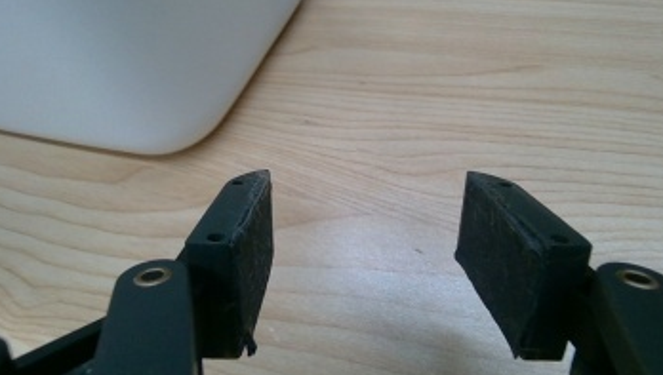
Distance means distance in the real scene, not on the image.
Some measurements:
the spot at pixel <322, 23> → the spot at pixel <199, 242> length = 20.1 centimetres.
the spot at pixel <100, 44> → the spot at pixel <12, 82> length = 6.1 centimetres.
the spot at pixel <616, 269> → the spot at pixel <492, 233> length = 2.4 centimetres.
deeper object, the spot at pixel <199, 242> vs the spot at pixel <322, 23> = The spot at pixel <322, 23>.
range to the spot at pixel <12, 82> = 16.8 centimetres.
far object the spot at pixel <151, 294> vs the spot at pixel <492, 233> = The spot at pixel <492, 233>.
